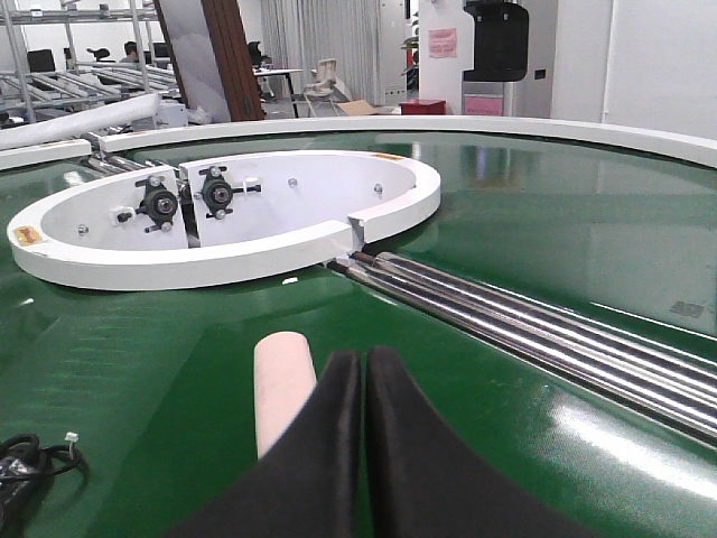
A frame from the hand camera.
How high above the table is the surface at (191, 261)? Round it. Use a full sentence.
Measured up from the table, the surface at (191, 261) is at 0.04 meters.
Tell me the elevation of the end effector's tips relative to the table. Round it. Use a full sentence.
To bring its tips level with the table, the hand must descend 0.18 meters.
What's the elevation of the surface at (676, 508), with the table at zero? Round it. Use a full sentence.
Relative to the table, the height of the surface at (676, 508) is 0.00 meters.
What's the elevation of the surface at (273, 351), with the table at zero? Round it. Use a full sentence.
The surface at (273, 351) is 0.06 meters above the table.
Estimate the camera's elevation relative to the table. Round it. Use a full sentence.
The camera is 0.26 meters above the table.
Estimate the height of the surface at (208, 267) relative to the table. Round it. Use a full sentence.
Relative to the table, the height of the surface at (208, 267) is 0.03 meters.
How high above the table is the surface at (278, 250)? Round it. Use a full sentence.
Relative to the table, the height of the surface at (278, 250) is 0.03 meters.
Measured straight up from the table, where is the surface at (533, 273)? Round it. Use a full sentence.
Relative to the table, the height of the surface at (533, 273) is 0.00 meters.
